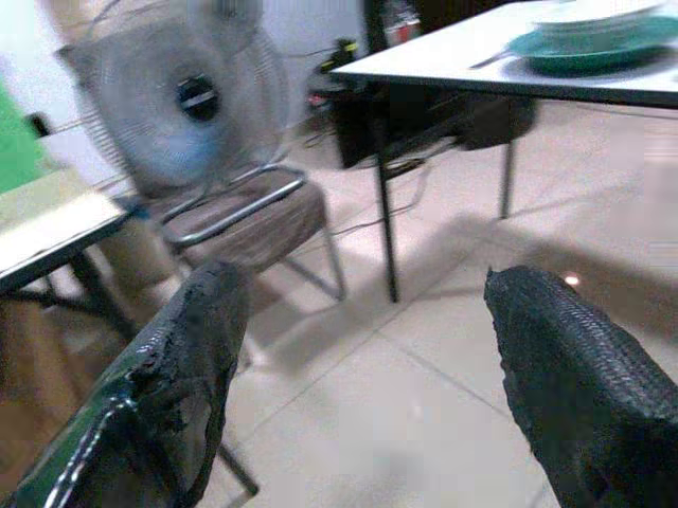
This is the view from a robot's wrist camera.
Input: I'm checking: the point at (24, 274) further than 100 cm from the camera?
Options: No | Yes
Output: No
